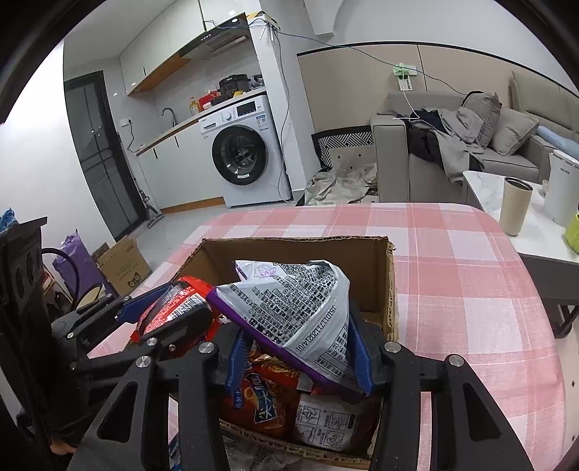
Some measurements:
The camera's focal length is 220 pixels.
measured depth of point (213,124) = 1.87m
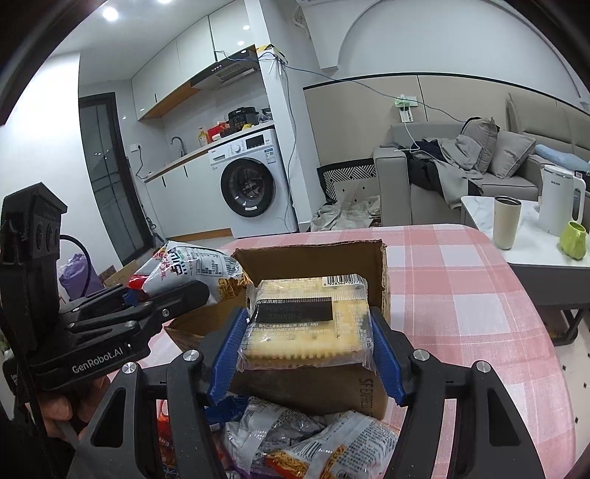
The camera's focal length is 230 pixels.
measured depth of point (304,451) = 0.12m
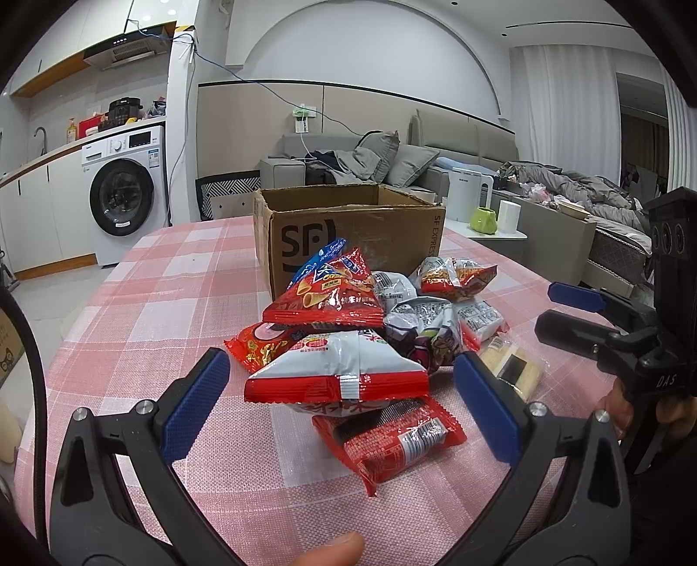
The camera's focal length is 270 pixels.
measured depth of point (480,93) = 3.20m
